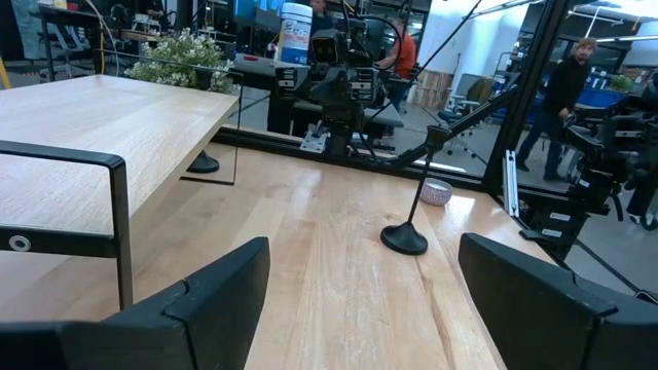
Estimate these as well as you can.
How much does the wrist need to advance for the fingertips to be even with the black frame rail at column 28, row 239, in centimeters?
around 2.2cm
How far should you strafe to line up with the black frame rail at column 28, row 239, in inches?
left: 5.3in
